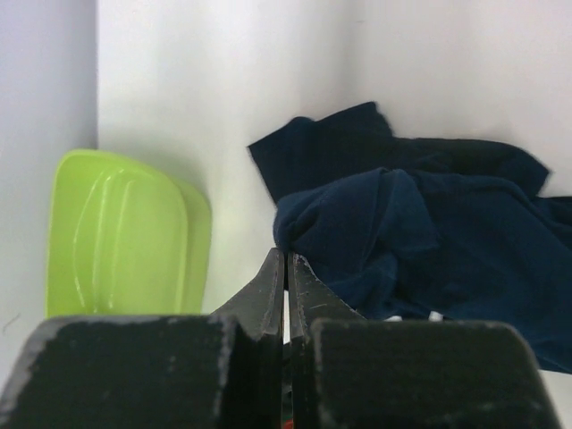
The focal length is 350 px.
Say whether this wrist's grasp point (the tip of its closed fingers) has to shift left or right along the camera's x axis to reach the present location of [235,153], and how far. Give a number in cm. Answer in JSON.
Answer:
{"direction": "left", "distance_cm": 7.1}

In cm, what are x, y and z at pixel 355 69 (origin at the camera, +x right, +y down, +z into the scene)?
(7.6, -15.9, 39.9)

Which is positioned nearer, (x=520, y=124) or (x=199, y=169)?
(x=520, y=124)

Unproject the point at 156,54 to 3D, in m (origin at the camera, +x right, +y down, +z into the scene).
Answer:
(-0.199, -0.236, 0.534)

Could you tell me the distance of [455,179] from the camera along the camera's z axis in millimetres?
339

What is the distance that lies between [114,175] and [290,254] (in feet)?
1.77

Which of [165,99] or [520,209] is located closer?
[520,209]

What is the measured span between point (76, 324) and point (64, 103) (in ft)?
2.31

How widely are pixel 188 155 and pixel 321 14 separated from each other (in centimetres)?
26.2

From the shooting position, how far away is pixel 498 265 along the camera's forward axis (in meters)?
0.32

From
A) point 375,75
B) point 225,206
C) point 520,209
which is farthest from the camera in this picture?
point 225,206

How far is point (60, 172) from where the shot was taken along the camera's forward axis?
1.759ft

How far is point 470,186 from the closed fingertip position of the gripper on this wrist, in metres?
0.26

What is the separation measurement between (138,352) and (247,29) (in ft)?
1.62

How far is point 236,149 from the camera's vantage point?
0.48 meters

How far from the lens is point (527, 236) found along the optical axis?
12.47 inches

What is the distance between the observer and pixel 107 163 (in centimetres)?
52.8

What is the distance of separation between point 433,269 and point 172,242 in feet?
1.26

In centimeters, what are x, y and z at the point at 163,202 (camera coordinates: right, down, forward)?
(-19.5, -1.2, 54.7)

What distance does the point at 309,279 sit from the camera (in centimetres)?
10.6

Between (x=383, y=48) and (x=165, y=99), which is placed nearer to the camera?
(x=383, y=48)

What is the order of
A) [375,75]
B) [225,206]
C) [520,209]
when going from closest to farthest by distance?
[520,209] → [375,75] → [225,206]

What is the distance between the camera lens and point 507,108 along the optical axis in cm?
33.5

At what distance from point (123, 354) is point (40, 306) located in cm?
72.0

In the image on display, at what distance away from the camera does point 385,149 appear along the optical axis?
384 millimetres

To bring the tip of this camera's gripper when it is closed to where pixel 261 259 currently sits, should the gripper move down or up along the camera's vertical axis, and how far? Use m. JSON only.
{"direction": "down", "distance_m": 0.050}

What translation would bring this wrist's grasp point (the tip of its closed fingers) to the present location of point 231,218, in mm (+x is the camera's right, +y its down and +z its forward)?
(-79, -5, 344)
